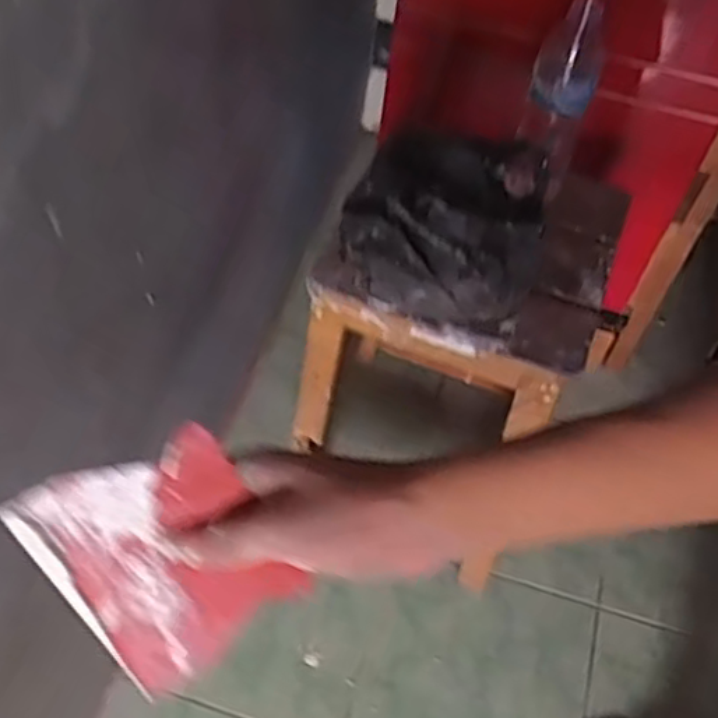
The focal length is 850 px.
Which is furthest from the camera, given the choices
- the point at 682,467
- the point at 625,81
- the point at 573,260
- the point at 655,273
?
the point at 655,273

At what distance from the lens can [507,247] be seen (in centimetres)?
84.5

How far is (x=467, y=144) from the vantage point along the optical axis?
888mm

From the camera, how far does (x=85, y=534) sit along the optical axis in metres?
0.413

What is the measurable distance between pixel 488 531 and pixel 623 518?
0.062 meters

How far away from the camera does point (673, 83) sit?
1014 mm

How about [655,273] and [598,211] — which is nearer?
[598,211]

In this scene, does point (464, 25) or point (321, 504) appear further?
point (464, 25)

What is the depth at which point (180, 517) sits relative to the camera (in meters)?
0.416

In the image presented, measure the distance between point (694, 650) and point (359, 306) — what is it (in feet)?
2.420

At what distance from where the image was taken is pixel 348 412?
136.6cm

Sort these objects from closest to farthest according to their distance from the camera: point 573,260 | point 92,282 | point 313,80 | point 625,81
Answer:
1. point 92,282
2. point 573,260
3. point 625,81
4. point 313,80

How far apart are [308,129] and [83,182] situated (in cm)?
43.9

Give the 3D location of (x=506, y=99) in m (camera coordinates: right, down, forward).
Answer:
(0.190, -0.336, 1.113)

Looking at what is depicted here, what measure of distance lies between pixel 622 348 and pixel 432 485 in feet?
3.575

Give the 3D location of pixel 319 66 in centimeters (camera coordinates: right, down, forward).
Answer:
(-7.7, -56.1, 163.1)

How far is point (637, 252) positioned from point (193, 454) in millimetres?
992

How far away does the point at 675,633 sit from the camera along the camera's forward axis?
1.206 meters

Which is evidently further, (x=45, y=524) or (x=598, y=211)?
(x=598, y=211)

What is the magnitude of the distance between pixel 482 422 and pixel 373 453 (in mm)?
199

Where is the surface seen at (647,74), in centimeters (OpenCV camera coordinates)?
(34.0, -33.6, 102.2)

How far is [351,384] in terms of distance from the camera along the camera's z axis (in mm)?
1430

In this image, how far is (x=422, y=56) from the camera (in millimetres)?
1106
